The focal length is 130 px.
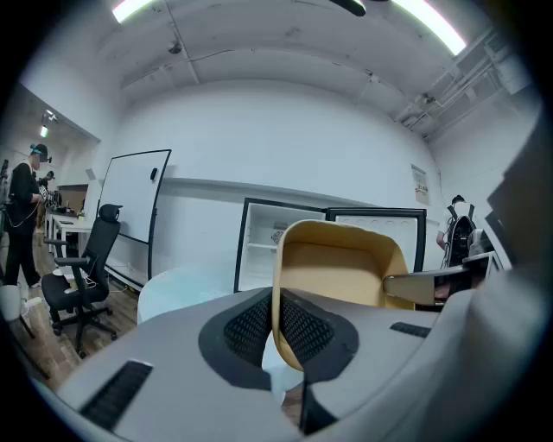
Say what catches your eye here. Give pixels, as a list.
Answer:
- whiteboard (130,207)

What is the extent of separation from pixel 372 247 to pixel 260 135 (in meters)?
1.339

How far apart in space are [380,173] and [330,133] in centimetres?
70.6

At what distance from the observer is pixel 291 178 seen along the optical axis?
109.8 centimetres

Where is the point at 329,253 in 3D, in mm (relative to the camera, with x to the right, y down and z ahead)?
(64, 40, 150)

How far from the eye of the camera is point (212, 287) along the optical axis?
62.4 cm

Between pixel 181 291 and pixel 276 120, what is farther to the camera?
pixel 276 120

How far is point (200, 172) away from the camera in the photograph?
1.061m

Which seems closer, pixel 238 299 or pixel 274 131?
pixel 238 299

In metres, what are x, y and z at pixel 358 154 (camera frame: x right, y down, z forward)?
(0.866, -0.716, 1.174)

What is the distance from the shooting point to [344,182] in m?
1.124

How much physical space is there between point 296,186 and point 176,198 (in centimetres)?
122.9

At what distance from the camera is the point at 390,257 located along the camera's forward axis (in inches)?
5.38

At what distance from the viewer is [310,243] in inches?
5.85

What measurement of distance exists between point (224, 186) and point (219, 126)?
66.3cm

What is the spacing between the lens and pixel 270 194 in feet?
3.865

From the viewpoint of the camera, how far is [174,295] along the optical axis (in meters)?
0.463
